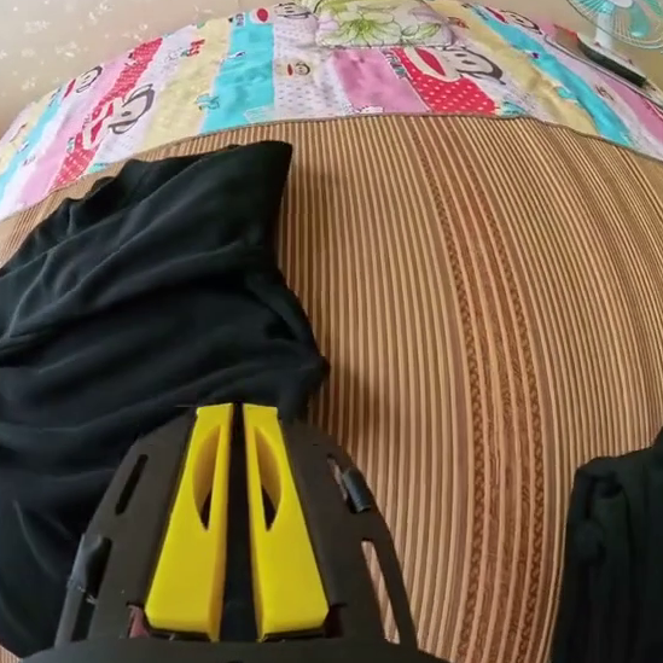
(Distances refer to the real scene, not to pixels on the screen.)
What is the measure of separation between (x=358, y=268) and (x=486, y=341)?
0.445 ft

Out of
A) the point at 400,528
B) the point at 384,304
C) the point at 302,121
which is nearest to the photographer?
the point at 400,528

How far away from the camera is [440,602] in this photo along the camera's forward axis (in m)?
0.197

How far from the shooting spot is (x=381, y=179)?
1.307 feet

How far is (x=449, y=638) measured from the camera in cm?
18.3

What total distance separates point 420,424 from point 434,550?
0.097 meters

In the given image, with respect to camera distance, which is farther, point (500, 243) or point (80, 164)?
point (80, 164)

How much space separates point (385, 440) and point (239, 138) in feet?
1.531

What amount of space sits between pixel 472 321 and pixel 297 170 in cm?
27.0

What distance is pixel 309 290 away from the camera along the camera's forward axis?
0.328 m

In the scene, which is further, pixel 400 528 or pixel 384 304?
pixel 384 304

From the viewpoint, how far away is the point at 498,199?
378mm

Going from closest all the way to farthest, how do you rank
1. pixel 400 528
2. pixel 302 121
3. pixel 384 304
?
pixel 400 528, pixel 384 304, pixel 302 121

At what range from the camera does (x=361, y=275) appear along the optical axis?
13.23 inches

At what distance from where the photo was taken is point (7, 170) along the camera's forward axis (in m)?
0.658

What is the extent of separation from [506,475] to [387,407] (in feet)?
0.368

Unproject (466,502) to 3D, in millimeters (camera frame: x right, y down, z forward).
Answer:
(111, 122, 233)

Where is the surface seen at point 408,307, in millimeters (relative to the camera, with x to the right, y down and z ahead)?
(71, -23, 315)

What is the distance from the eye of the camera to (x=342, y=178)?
406mm

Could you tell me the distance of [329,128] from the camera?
0.460 metres

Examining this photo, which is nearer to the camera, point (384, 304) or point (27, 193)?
point (384, 304)

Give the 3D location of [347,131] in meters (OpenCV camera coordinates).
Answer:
(0.037, -0.282, 0.452)

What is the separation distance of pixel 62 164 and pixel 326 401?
0.788 meters
